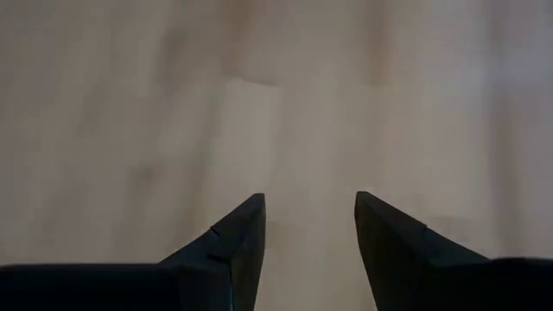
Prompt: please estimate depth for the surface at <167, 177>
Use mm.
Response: 194 mm.

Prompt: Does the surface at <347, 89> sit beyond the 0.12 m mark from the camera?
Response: Yep.

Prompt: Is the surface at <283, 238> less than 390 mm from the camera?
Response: Yep.

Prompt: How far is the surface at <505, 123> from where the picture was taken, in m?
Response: 0.263 m.

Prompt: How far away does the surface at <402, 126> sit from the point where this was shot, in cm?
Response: 24.0 cm.

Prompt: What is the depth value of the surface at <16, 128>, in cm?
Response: 18.1 cm.

